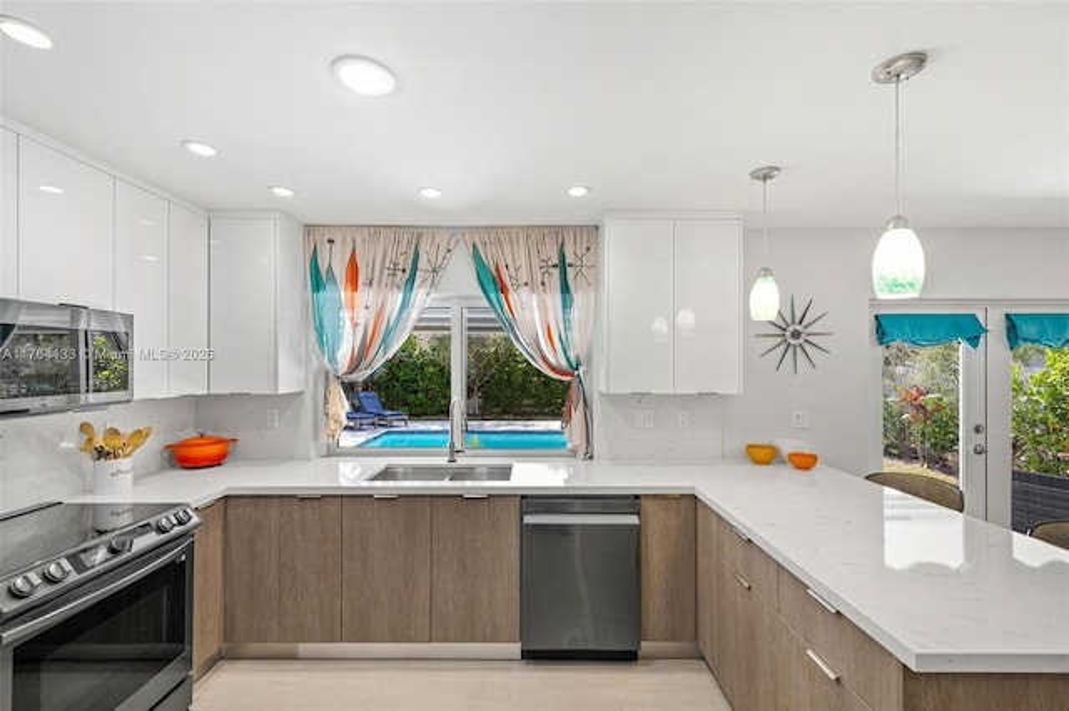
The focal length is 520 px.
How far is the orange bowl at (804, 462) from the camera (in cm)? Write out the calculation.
Edge pixels: (787, 459), (818, 461)
Real size ≈ 17.0 cm
Apparent size = √((818 - 787)² + (461 - 459)²) = 31 px
Depth = focal length × real size / apparent size = 520 × 17.0 / 31 = 285.2 cm
